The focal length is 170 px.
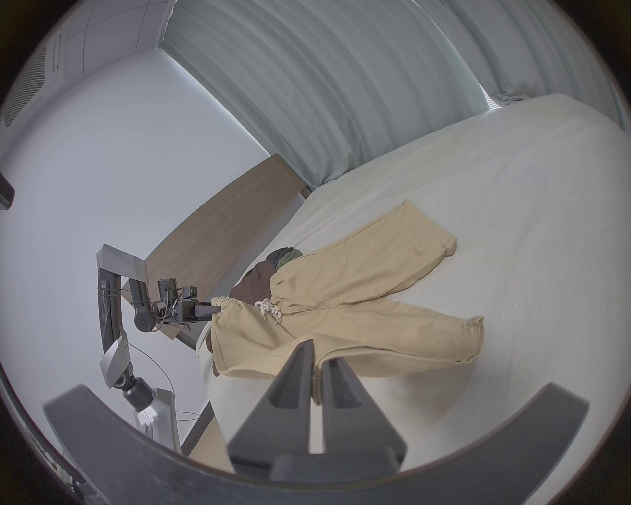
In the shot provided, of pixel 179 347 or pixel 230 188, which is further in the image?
pixel 230 188

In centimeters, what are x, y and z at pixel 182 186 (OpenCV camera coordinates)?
(-88.3, -44.1, 92.0)

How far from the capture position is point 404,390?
0.154 meters

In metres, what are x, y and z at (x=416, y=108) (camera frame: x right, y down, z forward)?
(0.580, -0.822, 0.699)

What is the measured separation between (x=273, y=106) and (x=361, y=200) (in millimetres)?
1094

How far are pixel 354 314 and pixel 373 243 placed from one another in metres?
0.177

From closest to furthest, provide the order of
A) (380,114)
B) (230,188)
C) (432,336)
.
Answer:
(432,336) < (380,114) < (230,188)

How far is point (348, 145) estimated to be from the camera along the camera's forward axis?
3.449 feet

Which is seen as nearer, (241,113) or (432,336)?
(432,336)

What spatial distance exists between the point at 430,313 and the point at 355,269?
181 mm

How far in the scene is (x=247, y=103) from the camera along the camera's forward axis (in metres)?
1.037

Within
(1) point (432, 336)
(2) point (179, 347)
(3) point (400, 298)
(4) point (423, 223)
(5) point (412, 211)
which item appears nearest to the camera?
(1) point (432, 336)

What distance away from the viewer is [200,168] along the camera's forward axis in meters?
1.005

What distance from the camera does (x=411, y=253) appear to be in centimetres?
27.3

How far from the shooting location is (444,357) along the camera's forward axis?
13.6 cm

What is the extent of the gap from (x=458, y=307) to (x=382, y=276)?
0.131 meters

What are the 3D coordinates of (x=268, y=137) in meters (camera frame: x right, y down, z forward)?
(-0.383, -0.951, 1.227)

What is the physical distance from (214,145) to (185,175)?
1.146ft

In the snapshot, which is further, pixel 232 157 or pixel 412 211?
pixel 232 157

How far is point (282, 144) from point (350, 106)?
64.1cm

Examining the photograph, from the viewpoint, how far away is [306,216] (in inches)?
38.66

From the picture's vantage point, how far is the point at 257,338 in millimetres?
298

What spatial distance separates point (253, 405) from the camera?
0.859ft
